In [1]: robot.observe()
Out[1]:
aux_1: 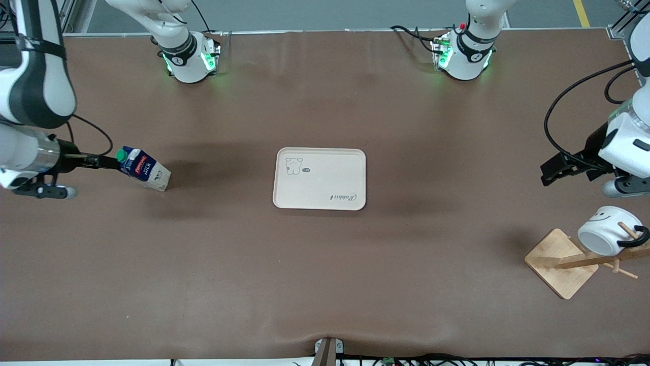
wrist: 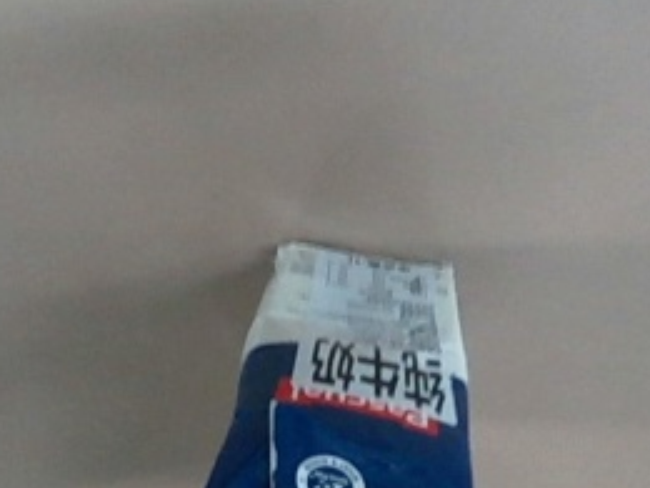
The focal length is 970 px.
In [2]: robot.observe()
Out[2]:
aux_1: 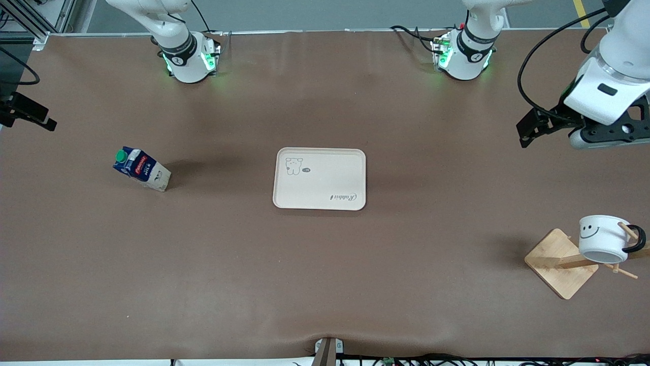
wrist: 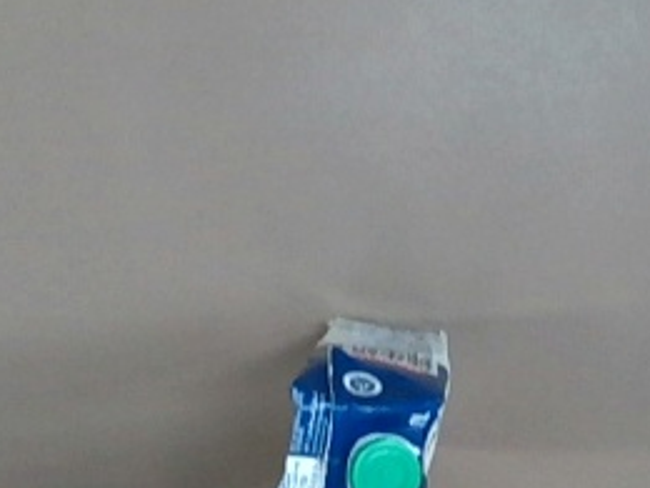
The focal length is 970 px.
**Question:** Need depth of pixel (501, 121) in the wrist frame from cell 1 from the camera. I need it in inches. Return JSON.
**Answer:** {"estimate_in": 15.4}

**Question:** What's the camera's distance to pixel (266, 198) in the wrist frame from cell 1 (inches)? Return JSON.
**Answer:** {"estimate_in": 16.0}

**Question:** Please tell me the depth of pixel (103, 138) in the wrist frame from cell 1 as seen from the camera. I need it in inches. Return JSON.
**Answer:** {"estimate_in": 15.7}

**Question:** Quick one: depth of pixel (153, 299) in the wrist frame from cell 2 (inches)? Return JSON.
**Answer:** {"estimate_in": 24.5}

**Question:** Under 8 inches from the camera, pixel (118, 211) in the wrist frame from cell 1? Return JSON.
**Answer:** {"estimate": false}

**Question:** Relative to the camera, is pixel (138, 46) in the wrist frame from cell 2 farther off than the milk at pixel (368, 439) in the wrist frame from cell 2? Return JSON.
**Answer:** {"estimate": true}

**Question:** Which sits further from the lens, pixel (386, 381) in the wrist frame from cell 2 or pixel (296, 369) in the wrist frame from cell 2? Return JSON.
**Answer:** {"estimate": "pixel (296, 369) in the wrist frame from cell 2"}

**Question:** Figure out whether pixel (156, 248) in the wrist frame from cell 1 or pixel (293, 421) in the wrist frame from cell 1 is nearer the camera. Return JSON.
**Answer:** {"estimate": "pixel (293, 421) in the wrist frame from cell 1"}

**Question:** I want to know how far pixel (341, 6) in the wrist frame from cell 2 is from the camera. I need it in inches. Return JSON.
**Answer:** {"estimate_in": 23.4}

